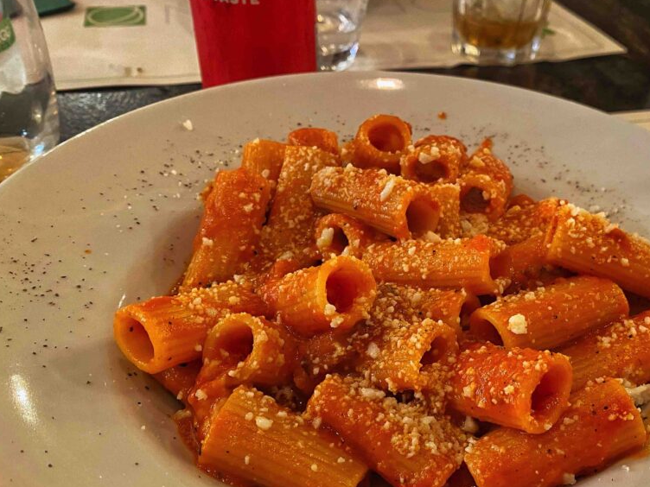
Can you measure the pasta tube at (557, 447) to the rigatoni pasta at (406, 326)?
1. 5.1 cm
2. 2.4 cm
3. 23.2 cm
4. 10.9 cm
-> 1.
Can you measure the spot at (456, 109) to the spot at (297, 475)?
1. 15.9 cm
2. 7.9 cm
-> 1.
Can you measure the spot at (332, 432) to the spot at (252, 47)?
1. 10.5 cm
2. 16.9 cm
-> 2.
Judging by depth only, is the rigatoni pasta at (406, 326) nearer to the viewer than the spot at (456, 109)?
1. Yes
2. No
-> 1.
